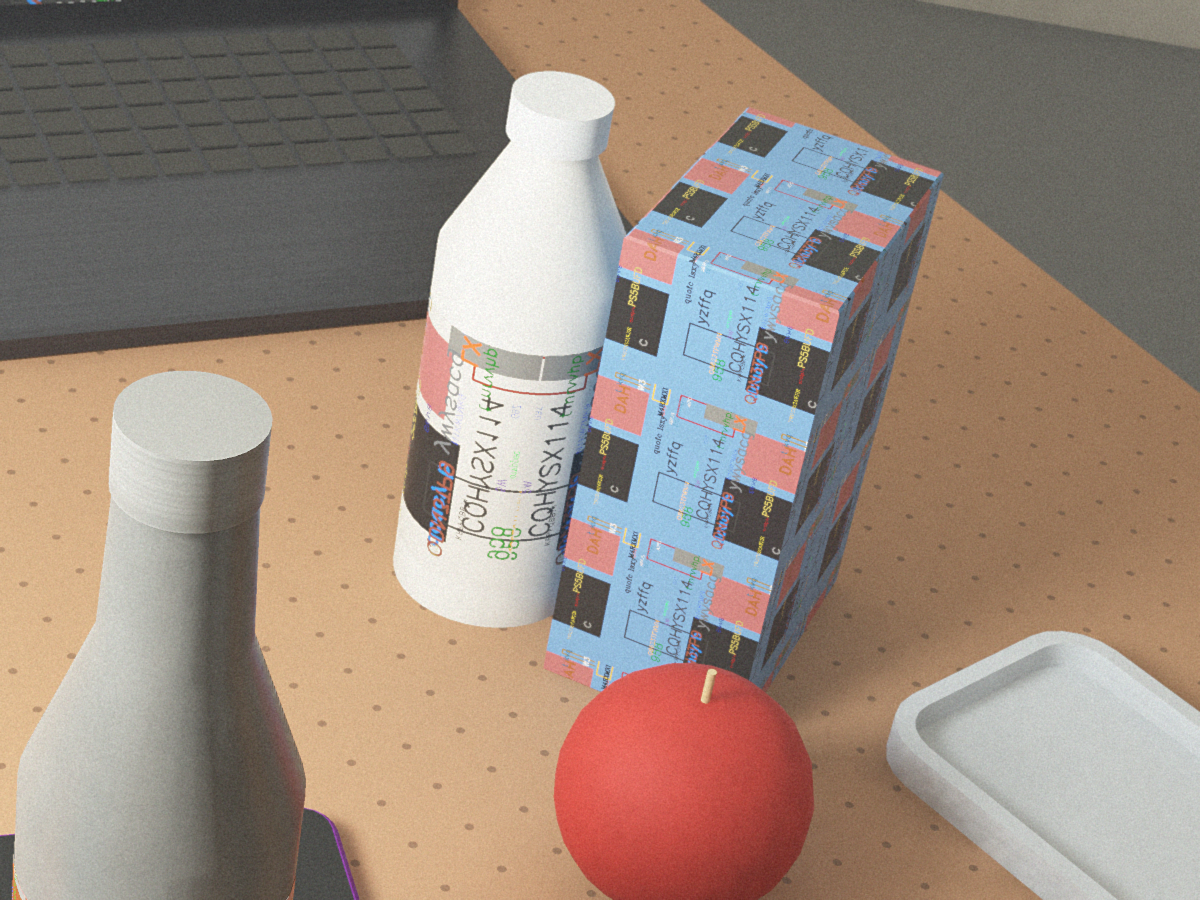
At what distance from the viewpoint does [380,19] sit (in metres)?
1.14

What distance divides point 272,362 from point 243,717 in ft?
1.37

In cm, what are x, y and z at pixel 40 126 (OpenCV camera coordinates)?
(-21.9, -12.7, 101.5)

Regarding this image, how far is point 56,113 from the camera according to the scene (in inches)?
40.33

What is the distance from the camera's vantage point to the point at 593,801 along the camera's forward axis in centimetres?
69.8

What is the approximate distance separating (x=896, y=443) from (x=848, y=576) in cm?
8.9

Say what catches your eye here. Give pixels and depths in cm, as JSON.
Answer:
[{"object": "box", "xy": [738, 403], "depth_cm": 73.3}]

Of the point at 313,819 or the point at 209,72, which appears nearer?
the point at 313,819

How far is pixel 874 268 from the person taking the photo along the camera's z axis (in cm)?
73.1

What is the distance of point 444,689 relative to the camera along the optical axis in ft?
2.61

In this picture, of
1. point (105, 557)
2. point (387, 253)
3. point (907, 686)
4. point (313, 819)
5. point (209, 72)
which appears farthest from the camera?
point (209, 72)

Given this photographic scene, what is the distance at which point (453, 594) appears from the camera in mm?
818

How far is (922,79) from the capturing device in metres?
3.01

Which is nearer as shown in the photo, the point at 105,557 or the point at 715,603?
the point at 105,557

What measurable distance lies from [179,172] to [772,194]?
32.8cm

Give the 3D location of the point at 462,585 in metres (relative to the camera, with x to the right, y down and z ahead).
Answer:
(-0.043, 0.043, 0.815)

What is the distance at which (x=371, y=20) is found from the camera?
3.734ft

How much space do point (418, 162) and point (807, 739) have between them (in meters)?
0.34
